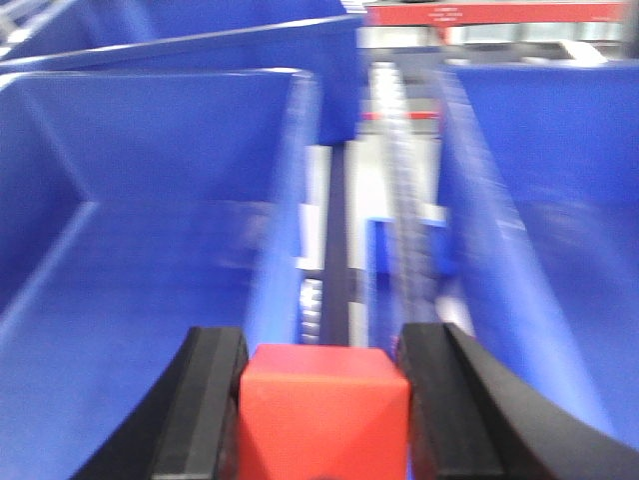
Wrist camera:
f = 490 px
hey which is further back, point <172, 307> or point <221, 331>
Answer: point <172, 307>
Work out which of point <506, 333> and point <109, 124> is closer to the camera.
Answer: point <506, 333>
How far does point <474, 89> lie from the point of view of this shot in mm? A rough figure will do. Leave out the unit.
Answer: 530
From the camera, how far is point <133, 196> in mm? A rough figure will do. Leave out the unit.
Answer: 626
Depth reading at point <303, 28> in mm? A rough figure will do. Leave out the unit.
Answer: 580
